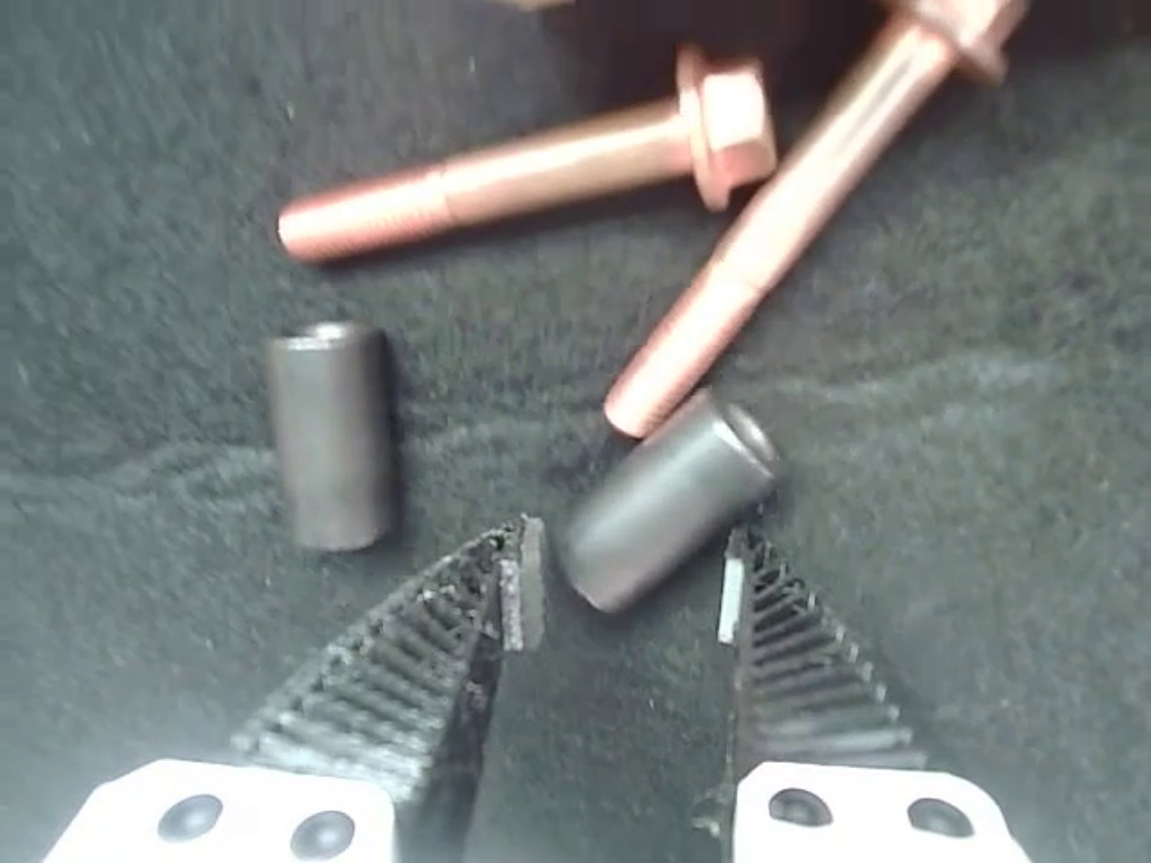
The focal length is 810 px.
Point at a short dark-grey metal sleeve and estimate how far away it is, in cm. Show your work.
Location: (668, 500)
Edge pixels: (576, 589), (756, 421)
Span in pixels = √((756 - 576)² + (589 - 421)²) = 246 px
True span ≈ 3.9 cm
Distance = focal length · true span / span in pixels = 810 · 3.9 / 246 = 12.8 cm
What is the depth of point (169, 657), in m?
0.170
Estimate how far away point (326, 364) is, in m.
0.127
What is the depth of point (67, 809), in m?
0.190
